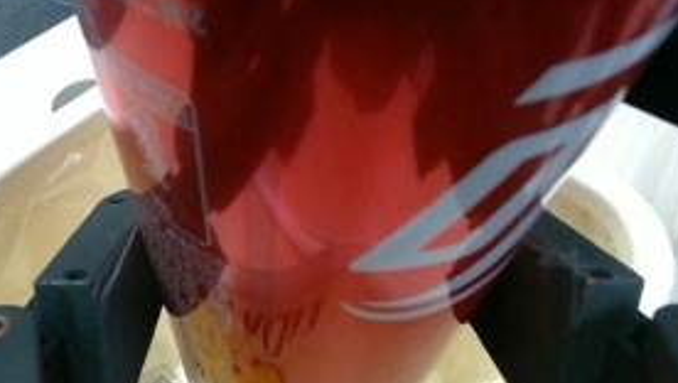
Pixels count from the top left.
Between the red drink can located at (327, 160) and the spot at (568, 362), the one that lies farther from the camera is the spot at (568, 362).
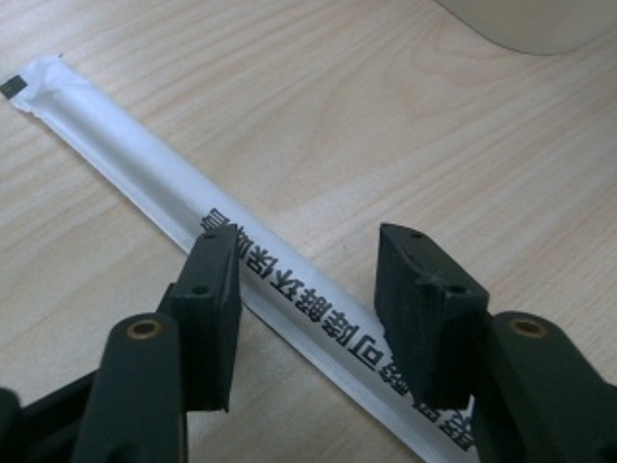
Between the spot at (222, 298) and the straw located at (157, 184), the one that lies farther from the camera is the straw located at (157, 184).
